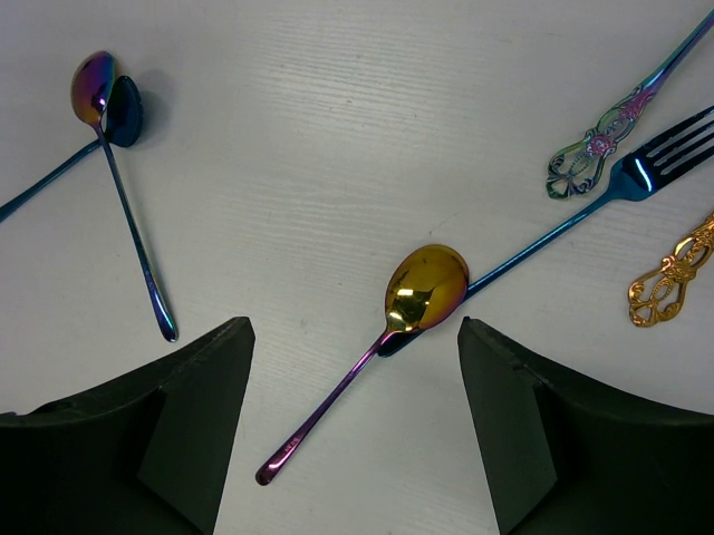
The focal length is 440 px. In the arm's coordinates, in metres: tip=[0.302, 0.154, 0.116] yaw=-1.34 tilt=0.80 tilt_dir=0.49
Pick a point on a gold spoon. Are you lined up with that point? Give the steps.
Gold spoon: at (426, 288)
Spot straight below the gripper: (403, 286)
Gap right in the image ≈ 0.013 m
Gap up in the image ≈ -0.001 m
Image right, in the arm's axes = (cos(yaw), sin(yaw)) = (cos(-1.34), sin(-1.34)) = (0.229, -0.973)
Image up, in the arm's axes = (-sin(yaw), cos(yaw)) = (0.973, 0.229)
Move = gap right * image right + gap up * image up = 0.013 * (0.229, -0.973) + (-0.001) * (0.973, 0.229) = (0.002, -0.013) m
Goal = tip + move = (0.302, 0.154) + (0.002, -0.013) = (0.304, 0.141) m
Distance to move = sqrt(0.002^2 + (-0.013)^2) = 0.013 m
Lined up (within 0.02 m)? 0.013 < 0.02, so yes
